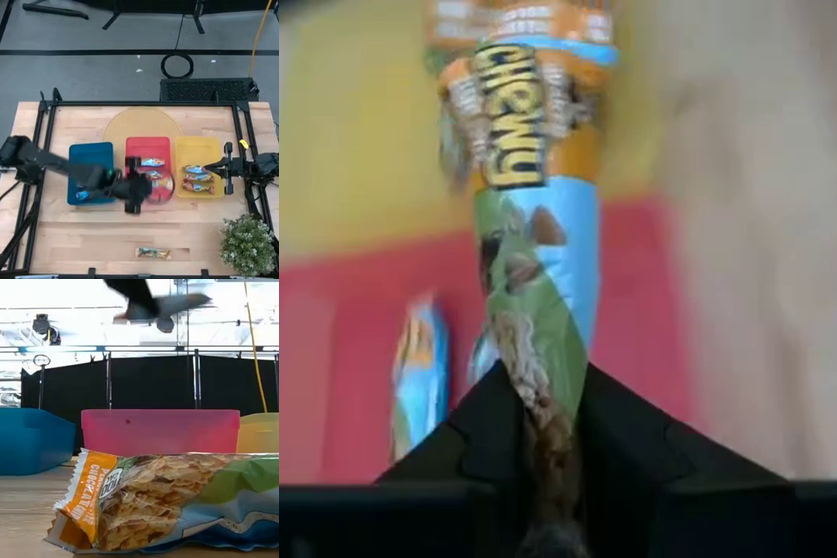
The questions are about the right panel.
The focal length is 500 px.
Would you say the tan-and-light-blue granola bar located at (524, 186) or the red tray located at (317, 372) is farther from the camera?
The red tray
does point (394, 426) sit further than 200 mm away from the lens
Yes
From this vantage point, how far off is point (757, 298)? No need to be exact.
About 28 cm
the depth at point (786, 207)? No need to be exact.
About 29 cm
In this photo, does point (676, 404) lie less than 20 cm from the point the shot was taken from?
No
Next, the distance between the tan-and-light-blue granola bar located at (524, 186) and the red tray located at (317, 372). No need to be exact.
About 30 cm
